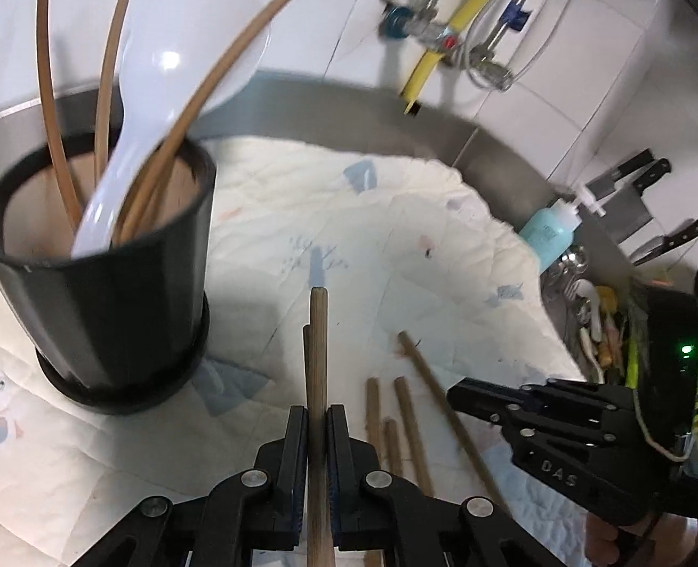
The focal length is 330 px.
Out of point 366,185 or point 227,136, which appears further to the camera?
point 366,185

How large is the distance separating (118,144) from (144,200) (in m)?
0.03

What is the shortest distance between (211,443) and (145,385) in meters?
0.05

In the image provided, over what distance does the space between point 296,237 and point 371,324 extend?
0.10 m

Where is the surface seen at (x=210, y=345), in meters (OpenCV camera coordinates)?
(-0.083, 0.036, 0.181)

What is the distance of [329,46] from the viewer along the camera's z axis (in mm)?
258

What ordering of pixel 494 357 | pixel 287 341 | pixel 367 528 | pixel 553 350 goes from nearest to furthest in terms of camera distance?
1. pixel 367 528
2. pixel 287 341
3. pixel 494 357
4. pixel 553 350

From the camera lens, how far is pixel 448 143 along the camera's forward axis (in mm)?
466

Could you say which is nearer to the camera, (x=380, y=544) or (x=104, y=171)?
(x=380, y=544)

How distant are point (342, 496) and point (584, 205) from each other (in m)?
0.48

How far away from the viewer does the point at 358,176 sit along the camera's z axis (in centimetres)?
33.6

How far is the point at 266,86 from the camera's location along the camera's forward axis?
0.23 meters

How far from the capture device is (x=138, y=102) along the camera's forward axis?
11.2 centimetres

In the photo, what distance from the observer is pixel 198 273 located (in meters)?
0.13

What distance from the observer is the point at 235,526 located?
0.05 meters

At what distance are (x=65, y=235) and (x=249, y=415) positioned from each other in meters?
0.14

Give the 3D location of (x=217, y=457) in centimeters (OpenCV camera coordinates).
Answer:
(-6.6, 8.8, 14.0)

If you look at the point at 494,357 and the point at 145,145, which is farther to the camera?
the point at 494,357

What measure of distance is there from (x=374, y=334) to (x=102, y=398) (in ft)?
0.60

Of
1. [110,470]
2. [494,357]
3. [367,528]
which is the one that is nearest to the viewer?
[367,528]

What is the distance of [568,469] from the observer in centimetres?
10.4

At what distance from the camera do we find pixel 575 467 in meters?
0.10

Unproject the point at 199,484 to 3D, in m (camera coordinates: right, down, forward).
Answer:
(-0.073, 0.098, 0.127)
